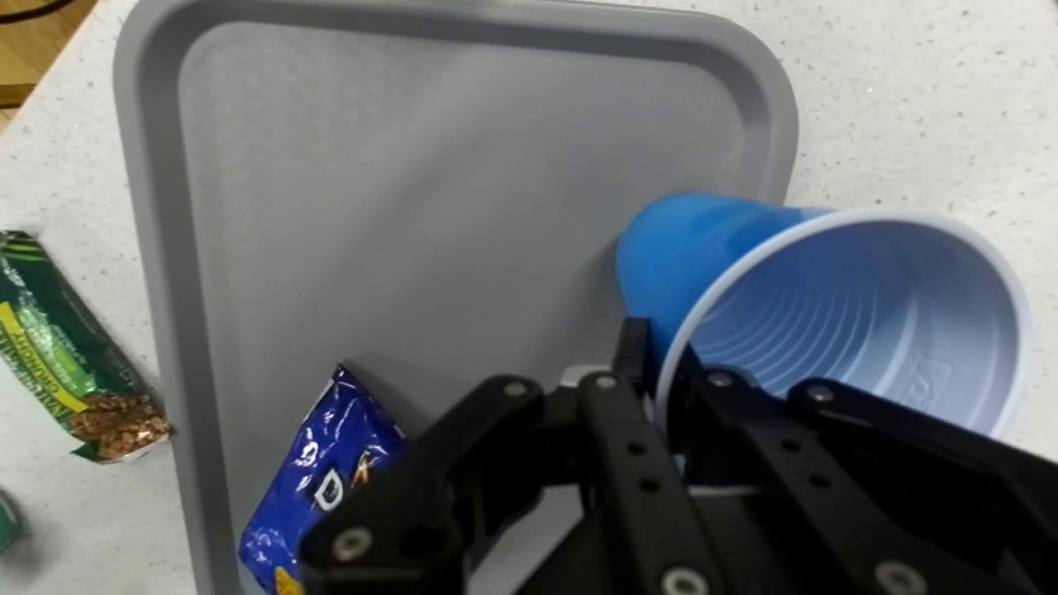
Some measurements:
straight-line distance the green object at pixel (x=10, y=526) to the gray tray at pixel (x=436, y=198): 13.6 inches.
